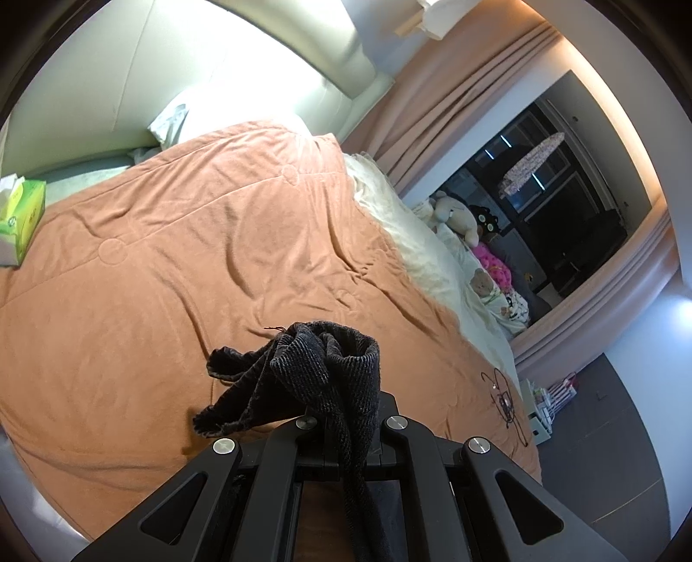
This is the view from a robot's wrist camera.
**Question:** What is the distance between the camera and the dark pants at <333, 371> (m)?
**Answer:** 0.081 m

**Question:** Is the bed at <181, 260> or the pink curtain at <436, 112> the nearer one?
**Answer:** the bed

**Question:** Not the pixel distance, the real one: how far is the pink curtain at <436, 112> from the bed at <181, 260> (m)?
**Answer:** 1.404 m

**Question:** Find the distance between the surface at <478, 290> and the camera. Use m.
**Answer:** 1.560 m

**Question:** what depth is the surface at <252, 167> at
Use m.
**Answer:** 0.433 m

